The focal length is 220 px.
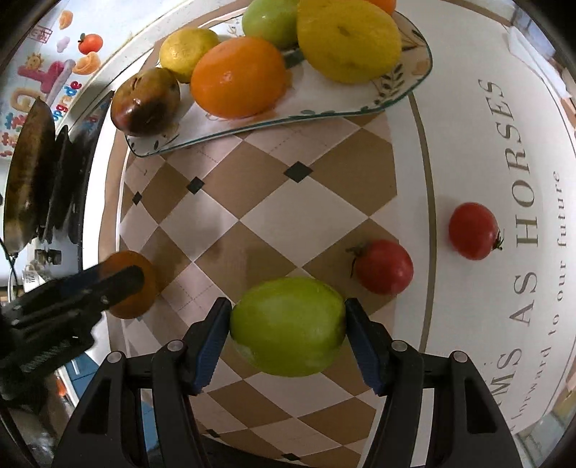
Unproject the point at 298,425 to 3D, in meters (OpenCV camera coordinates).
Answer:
(0.009, 0.131, 0.122)

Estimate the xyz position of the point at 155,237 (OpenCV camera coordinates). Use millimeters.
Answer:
(-109, -6, 162)

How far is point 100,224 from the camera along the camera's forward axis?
20.0 centimetres

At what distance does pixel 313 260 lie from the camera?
0.123 meters

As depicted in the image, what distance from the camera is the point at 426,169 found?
0.341 feet

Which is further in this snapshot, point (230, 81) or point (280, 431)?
point (280, 431)

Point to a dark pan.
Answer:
[28,180]

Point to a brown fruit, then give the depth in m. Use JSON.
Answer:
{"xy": [145, 102], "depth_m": 0.108}

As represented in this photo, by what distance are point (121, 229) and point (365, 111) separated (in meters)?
0.235

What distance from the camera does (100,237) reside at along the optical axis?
198mm

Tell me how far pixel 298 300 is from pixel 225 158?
10.8 cm

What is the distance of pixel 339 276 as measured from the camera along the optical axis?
0.118 meters

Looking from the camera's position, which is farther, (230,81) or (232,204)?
(232,204)

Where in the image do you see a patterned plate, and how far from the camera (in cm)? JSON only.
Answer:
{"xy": [324, 108], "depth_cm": 10.9}

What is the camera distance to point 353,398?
0.368 ft

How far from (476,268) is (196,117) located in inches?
8.66

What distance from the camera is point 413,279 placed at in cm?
10.6

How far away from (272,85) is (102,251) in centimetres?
24.9

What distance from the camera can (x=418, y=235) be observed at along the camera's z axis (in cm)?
10.6

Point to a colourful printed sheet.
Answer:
(46, 72)

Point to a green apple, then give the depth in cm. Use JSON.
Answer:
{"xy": [288, 316], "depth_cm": 8.9}

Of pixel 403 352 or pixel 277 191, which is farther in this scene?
pixel 277 191
